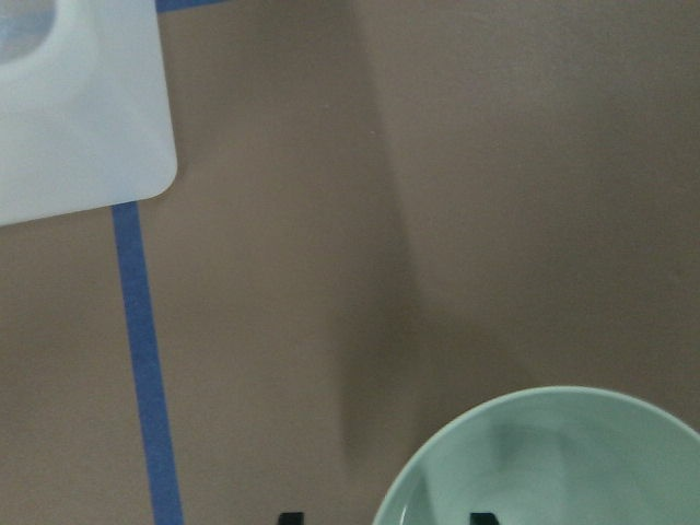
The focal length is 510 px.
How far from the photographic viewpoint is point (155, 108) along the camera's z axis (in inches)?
6.70

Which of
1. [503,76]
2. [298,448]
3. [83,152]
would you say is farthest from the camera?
[503,76]

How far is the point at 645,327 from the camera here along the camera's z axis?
0.192m

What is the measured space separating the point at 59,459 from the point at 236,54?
16.7 cm

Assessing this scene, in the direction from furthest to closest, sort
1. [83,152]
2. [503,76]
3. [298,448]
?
[503,76]
[298,448]
[83,152]

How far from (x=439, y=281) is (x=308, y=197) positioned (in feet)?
0.195

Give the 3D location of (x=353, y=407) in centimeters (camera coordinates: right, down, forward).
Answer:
(0.1, 5.1, 18.4)

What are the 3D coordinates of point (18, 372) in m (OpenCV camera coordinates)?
(-0.120, 0.039, 0.183)

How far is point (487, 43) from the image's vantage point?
0.211 m

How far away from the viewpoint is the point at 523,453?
0.596 ft

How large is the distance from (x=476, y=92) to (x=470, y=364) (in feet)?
0.357

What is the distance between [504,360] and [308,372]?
0.237 feet

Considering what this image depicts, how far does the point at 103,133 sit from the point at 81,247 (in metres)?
0.076

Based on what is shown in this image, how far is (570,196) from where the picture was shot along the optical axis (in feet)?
0.656

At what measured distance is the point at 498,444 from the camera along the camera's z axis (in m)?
0.182

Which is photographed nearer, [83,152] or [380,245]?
[83,152]

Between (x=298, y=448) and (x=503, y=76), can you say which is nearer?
(x=298, y=448)

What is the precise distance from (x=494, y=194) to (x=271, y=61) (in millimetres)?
105

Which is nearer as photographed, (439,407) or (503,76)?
(439,407)

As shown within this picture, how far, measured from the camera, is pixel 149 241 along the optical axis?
0.632 feet

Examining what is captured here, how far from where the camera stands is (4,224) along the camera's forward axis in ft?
0.622

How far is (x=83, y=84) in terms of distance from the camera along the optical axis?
109 mm

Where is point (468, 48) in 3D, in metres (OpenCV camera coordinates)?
(0.049, -0.090, 0.210)
